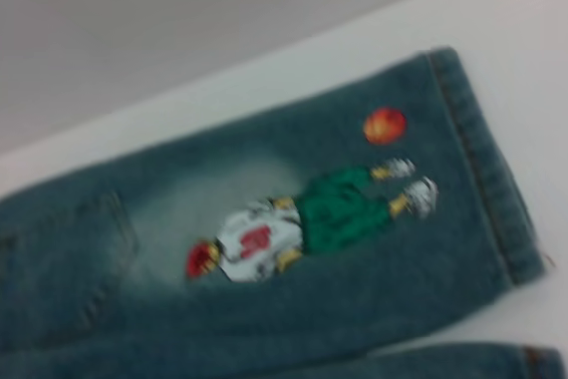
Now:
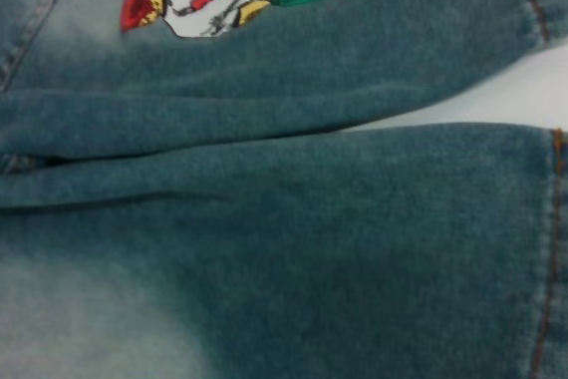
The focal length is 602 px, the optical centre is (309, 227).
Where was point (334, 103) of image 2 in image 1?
[353, 336]
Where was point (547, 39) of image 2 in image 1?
[516, 283]
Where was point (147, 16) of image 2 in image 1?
[207, 266]
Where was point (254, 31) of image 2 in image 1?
[290, 276]
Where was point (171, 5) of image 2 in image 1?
[225, 255]
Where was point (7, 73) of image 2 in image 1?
[94, 313]
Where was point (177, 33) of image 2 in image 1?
[230, 278]
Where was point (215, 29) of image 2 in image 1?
[260, 275]
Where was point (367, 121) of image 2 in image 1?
[380, 350]
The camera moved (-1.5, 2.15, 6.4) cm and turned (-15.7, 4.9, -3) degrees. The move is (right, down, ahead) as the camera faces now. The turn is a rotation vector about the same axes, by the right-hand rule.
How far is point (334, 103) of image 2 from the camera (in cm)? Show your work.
Match in image 1: (353, 336)
Lens distortion: small
With the camera's turn undone = (353, 336) rotated by (15.7, -4.9, 3) degrees = (300, 170)
Shift in y = 170 - 103 = 67 px
Pixels from centre = 170 - 227 = -57 px
Depth = (focal length * move down - pixels from centre * move ahead) / shift = (602 * 2.15 - (-57) * 6.4) / 67 = (1294.3 - (-364.8)) / 67 = 1659.1 / 67 = 24.8 cm
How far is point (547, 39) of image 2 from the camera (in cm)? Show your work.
Match in image 1: (516, 283)
Lens distortion: small
With the camera's turn undone = (516, 283) rotated by (15.7, -4.9, 3) degrees = (463, 127)
Shift in y = 127 - 39 = 88 px
Pixels from centre = 127 - 227 = -100 px
Depth = (focal length * move down - pixels from centre * move ahead) / shift = (602 * 2.15 - (-100) * 6.4) / 88 = (1294.3 - (-640)) / 88 = 1934.3 / 88 = 22.0 cm
